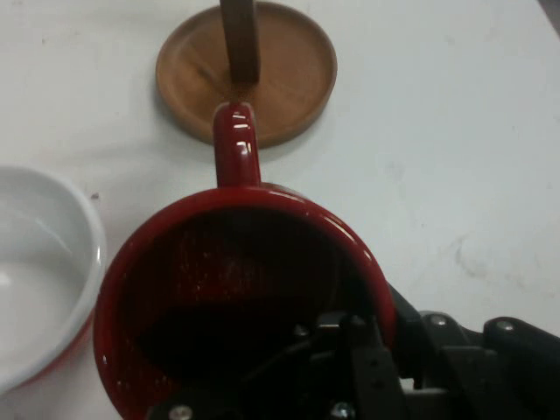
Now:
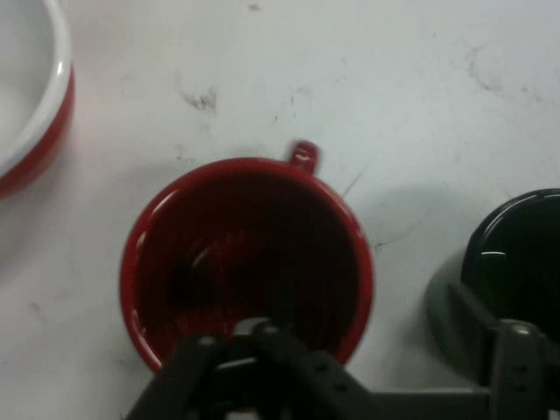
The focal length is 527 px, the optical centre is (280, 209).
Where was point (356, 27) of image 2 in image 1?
[355, 213]
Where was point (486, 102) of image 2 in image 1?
[471, 287]
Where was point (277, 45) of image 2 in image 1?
hidden
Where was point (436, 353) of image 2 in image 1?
out of view
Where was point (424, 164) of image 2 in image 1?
hidden
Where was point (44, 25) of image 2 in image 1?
[88, 220]
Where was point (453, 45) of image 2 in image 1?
[441, 233]
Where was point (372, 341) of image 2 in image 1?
out of view
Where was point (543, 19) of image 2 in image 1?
[522, 212]
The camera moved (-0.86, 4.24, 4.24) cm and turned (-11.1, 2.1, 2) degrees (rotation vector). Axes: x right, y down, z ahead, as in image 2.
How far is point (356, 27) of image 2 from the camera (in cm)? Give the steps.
Match in image 1: (355, 213)
Lens distortion: small
Without the rotation = (355, 213) rotated by (11.1, -2.1, -2) degrees = (335, 108)
Parallax in y = 108 - 27 = 81 px
Pixels from centre = 108 - 209 = -101 px
Depth = (focal length × move down - pixels from centre × move ahead) / parallax = (527 × 4.24 - (-101) × 4.24) / 81 = (2234.48 - (-428.24)) / 81 = 2662.72 / 81 = 32.9 cm
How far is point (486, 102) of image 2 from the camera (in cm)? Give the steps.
Match in image 1: (471, 287)
Lens distortion: small
Without the rotation = (471, 287) rotated by (11.1, -2.1, -2) degrees = (449, 178)
Parallax in y = 178 - 102 = 76 px
Pixels from centre = 178 - 209 = -31 px
Depth = (focal length × move down - pixels from centre × move ahead) / parallax = (527 × 4.24 - (-31) × 4.24) / 76 = (2234.48 - (-131.44)) / 76 = 2365.92 / 76 = 31.1 cm
